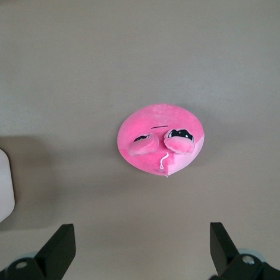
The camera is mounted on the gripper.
How much up-down offset separates the toy at pixel 160,139 from the TCP's approach line in the tool frame (cm)?
Around 3.5 cm up, I think.

how far forward along the tool axis is the toy at pixel 160,139 relative to the finger tips
Use cm.
Roughly 28.3 cm ahead of the tips.

Sideways, where's the toy at pixel 160,139 compared to the fingertips (cm)?
Probably 1.9 cm right.

